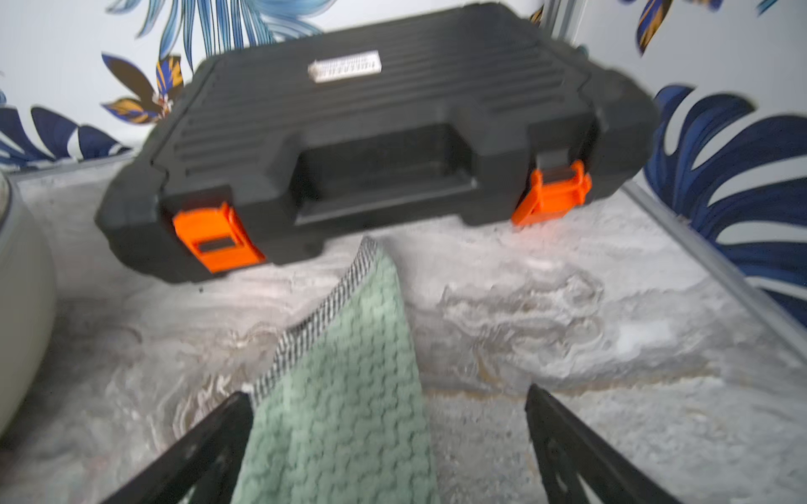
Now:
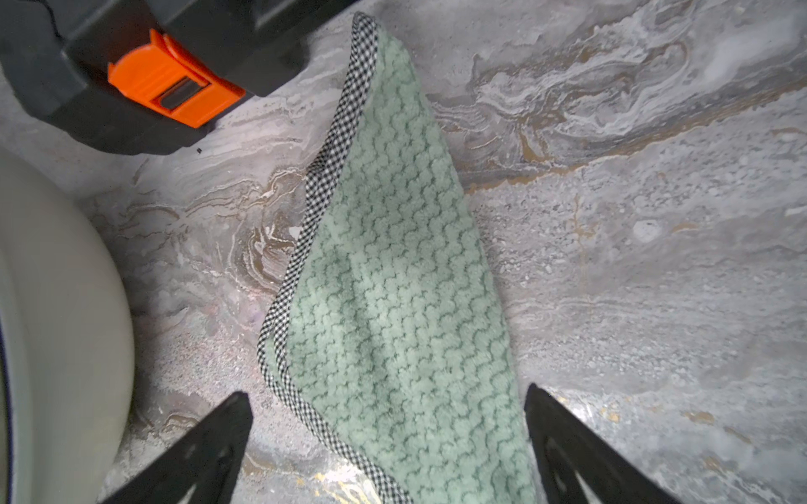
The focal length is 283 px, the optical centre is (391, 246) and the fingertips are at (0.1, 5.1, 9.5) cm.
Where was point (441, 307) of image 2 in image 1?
out of view
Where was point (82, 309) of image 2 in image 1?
out of view
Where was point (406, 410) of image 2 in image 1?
out of view
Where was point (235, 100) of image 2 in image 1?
[254, 262]
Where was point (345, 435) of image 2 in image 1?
out of view
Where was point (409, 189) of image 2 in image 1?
[372, 374]
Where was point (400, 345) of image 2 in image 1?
out of view
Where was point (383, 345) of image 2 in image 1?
out of view
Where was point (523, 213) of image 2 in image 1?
[478, 432]
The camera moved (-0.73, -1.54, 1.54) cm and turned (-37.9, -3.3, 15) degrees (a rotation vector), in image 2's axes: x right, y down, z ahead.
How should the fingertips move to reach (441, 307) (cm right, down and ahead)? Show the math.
In image 1: out of view, so can't triangulate
Estimated depth ~ 14.1 cm
Right of the camera ~ 2.5 cm
Down from the camera ~ 2.8 cm
Offset = (right, down, depth) - fingertips = (2.5, 2.8, 14.1) - (0.1, 5.1, 9.5) = (2.4, -2.3, 4.6) cm
Between the fingers? no
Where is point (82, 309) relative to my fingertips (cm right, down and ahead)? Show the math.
In image 1: out of view, so can't triangulate
Estimated depth ~ 16.1 cm
Right of the camera ~ -17.6 cm
Down from the camera ~ 3.4 cm
Offset = (right, down, depth) - fingertips = (-17.6, 3.4, 16.1) - (0.1, 5.1, 9.5) = (-17.7, -1.7, 6.6) cm
Between the fingers? no
